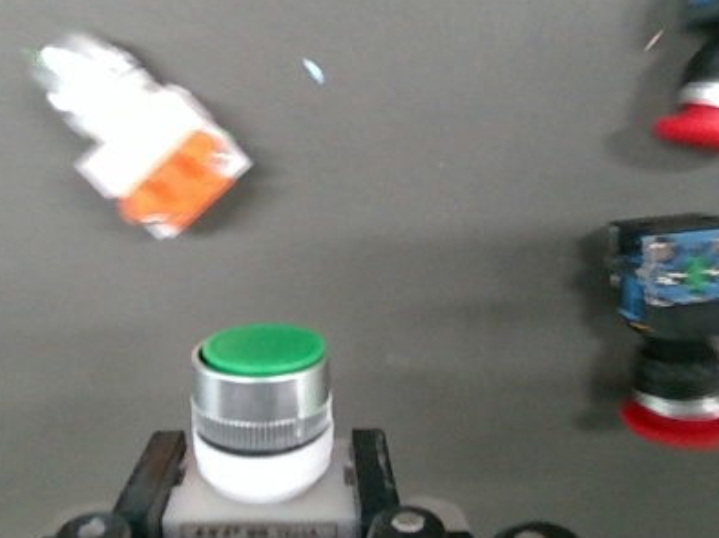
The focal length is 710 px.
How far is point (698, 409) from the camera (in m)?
0.236
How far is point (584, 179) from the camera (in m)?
0.249
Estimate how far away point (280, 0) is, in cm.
23.3
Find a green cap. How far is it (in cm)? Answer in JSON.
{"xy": [258, 349], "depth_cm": 14.4}
